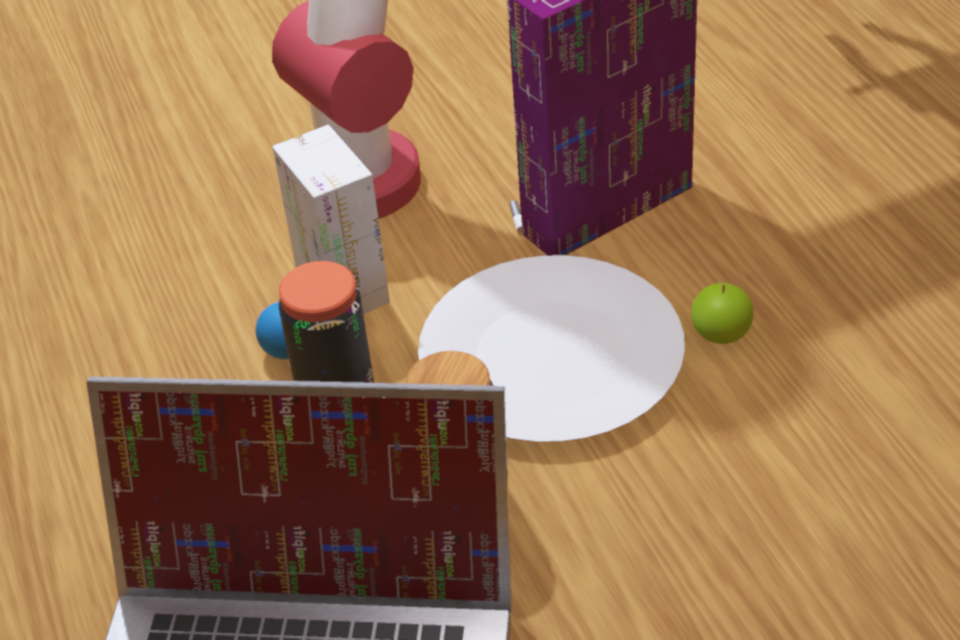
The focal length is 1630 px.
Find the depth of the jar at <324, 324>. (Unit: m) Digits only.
1.45
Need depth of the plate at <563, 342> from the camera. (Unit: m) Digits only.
1.59
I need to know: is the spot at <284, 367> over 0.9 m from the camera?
Yes.
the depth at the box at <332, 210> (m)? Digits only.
1.55
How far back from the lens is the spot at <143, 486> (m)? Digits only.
1.34
